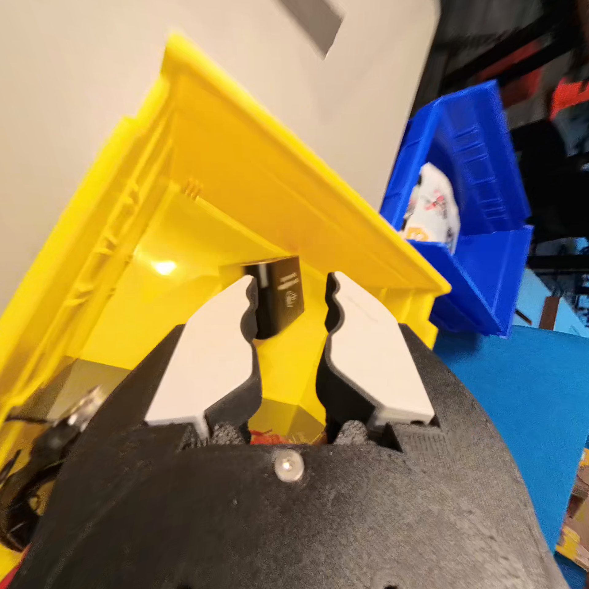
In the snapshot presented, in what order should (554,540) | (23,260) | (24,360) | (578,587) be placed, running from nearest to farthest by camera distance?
(24,360) < (23,260) < (554,540) < (578,587)

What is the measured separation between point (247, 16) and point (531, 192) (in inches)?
80.06

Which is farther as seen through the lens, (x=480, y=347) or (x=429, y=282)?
(x=480, y=347)

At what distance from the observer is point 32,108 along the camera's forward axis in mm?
138

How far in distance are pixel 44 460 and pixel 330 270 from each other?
0.209 meters

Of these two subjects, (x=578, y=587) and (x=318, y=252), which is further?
(x=578, y=587)

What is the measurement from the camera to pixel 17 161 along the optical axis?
0.450 feet

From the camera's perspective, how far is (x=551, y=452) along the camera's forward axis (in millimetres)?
340

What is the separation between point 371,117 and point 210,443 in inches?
13.01

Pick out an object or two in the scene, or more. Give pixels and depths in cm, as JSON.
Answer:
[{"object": "metal plug", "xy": [79, 411], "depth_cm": 8.2}, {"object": "blue bin", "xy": [471, 197], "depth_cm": 40.8}, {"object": "yellow bin", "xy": [242, 165], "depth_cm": 13.3}, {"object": "switch", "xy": [280, 296], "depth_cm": 15.6}]

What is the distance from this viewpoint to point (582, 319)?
414.1cm

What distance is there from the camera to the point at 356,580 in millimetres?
37

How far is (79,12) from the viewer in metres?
0.144

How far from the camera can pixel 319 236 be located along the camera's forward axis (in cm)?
17.9

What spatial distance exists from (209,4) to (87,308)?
0.228 m

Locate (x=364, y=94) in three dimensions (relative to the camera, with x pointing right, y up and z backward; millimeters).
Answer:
(75, 213, -263)

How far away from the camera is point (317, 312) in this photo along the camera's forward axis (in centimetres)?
25.5

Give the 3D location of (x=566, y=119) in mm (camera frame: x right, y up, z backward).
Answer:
(3395, 2187, -3088)
